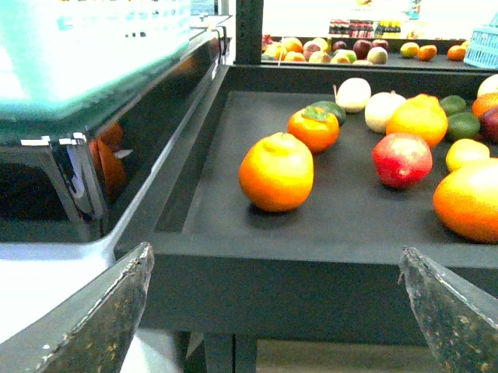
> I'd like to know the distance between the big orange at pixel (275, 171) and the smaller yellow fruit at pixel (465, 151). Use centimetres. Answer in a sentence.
The vector from the big orange at pixel (275, 171) to the smaller yellow fruit at pixel (465, 151) has a length of 30.7 cm.
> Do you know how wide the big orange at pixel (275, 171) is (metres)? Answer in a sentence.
The width across the big orange at pixel (275, 171) works out to 0.092 m.
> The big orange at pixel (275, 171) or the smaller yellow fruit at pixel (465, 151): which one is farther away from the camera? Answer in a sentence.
Seen from the camera, of the big orange at pixel (275, 171) and the smaller yellow fruit at pixel (465, 151) the further one is the smaller yellow fruit.
